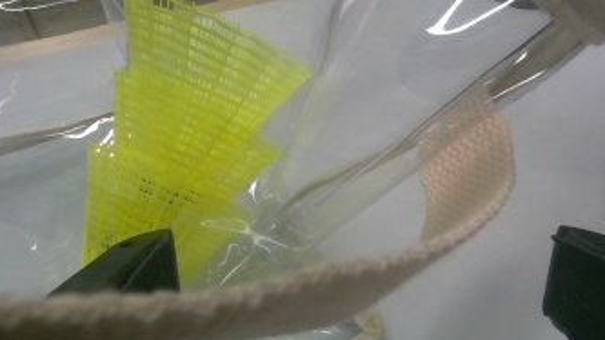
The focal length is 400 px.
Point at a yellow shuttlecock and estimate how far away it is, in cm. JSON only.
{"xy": [204, 82], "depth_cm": 11.9}
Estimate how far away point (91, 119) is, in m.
0.273
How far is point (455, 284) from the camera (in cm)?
19.5
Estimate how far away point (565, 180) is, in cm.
25.9
